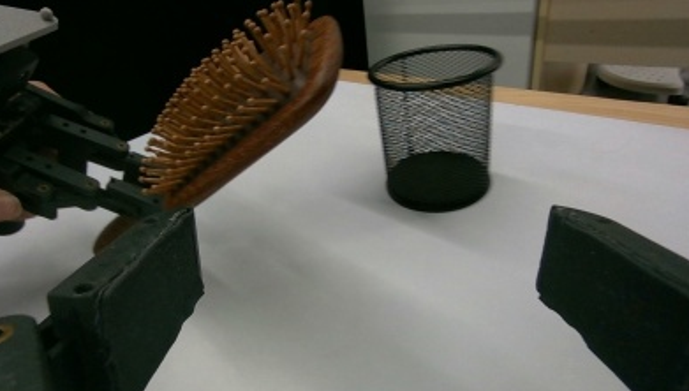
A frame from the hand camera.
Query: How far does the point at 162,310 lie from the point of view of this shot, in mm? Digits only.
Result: 75
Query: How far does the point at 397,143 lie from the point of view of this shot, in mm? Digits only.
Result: 269
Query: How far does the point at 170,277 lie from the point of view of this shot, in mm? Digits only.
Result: 78
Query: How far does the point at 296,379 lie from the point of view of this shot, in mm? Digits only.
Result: 190
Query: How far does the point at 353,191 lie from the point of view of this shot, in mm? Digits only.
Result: 327
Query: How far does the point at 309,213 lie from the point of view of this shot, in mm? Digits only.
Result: 309
